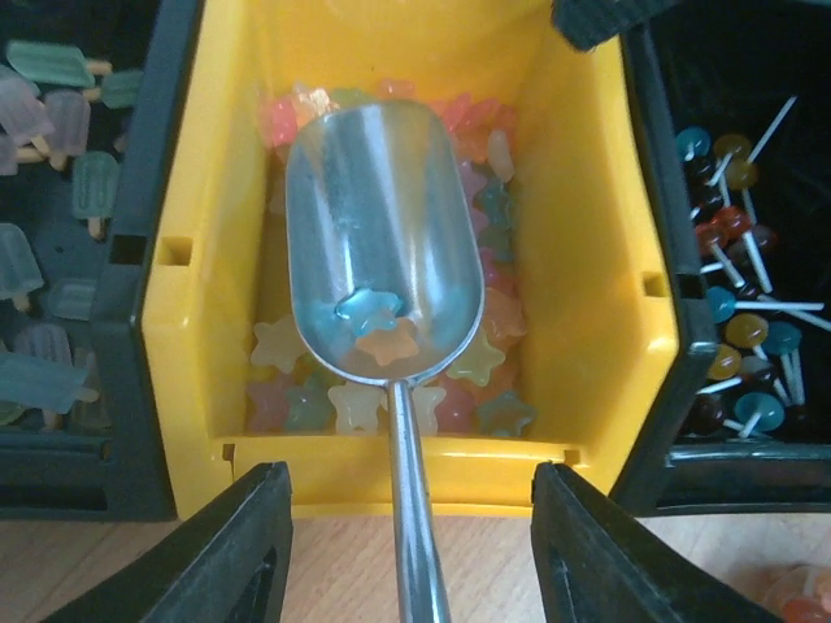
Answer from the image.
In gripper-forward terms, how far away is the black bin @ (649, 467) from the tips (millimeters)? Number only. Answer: 41
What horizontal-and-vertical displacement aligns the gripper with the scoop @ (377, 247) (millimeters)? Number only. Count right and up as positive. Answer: -12, 22
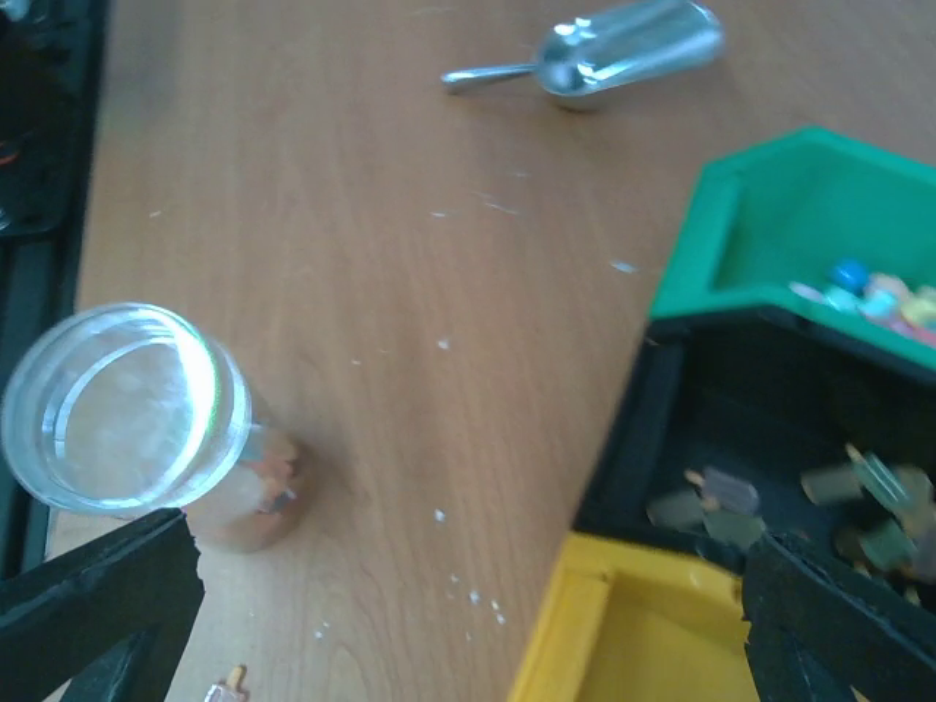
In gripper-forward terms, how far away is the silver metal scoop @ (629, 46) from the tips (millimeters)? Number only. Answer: 359
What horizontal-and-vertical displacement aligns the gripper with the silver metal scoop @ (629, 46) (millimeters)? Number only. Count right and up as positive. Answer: 99, 90
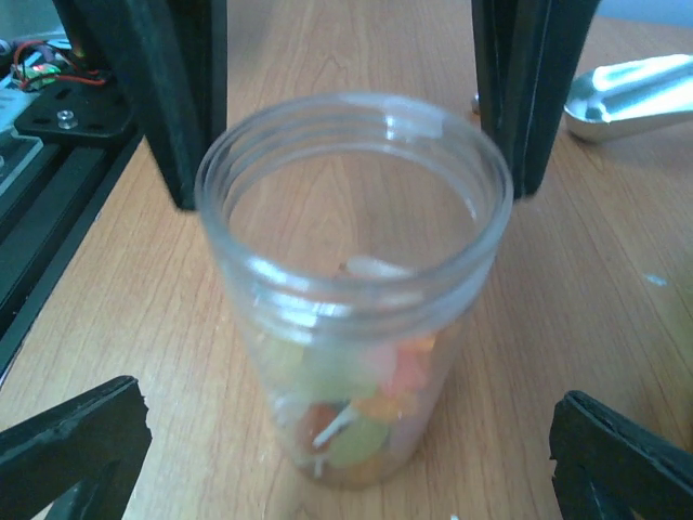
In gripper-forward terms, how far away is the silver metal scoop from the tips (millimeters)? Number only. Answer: 269
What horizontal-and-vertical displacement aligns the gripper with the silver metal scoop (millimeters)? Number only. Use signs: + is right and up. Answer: 208, 48
